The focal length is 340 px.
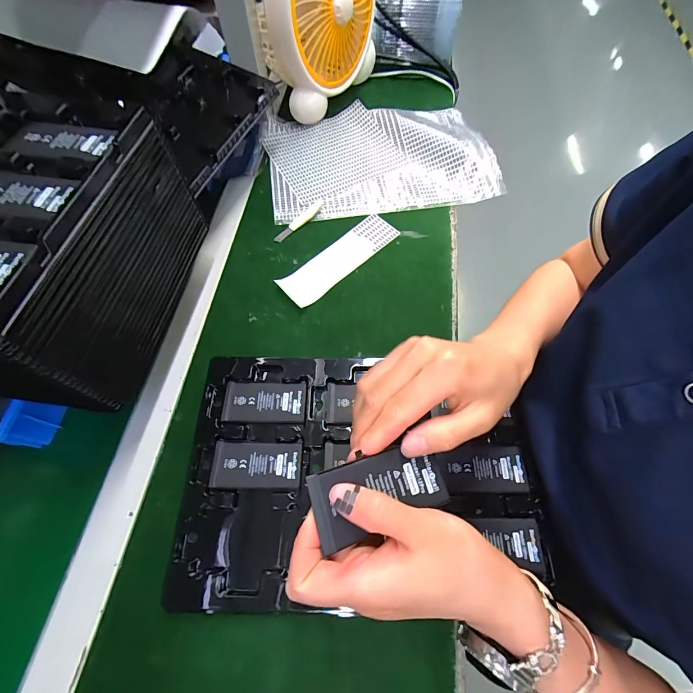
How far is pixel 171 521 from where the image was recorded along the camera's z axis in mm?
320

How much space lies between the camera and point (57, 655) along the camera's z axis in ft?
0.89

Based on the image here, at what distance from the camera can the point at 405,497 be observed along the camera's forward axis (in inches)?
8.36

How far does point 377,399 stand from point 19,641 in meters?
0.56

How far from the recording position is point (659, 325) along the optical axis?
214mm

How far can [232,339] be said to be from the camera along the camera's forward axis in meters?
0.40

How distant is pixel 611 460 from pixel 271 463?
275 millimetres

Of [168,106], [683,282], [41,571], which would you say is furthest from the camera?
[41,571]

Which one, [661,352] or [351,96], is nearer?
[661,352]

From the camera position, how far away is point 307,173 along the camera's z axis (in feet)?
1.70

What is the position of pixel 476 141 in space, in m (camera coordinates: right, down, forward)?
(0.195, -0.307, 0.512)

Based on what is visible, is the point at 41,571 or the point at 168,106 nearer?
the point at 168,106

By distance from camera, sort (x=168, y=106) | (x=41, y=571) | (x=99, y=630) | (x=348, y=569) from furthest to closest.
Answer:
1. (x=41, y=571)
2. (x=168, y=106)
3. (x=99, y=630)
4. (x=348, y=569)

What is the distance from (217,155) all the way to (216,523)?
409 millimetres

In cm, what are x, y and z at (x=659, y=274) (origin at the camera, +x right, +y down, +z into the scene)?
(20.0, -4.6, 21.9)

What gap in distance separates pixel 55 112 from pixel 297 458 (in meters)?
0.36

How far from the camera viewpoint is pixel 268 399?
1.187ft

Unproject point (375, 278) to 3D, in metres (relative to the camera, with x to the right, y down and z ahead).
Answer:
(0.038, -0.088, 0.438)

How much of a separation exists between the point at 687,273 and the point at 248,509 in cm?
37.2

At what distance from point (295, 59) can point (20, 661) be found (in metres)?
0.87

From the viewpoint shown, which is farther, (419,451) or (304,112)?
(304,112)

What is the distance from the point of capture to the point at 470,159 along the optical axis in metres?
0.50

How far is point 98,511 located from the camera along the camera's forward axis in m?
0.32
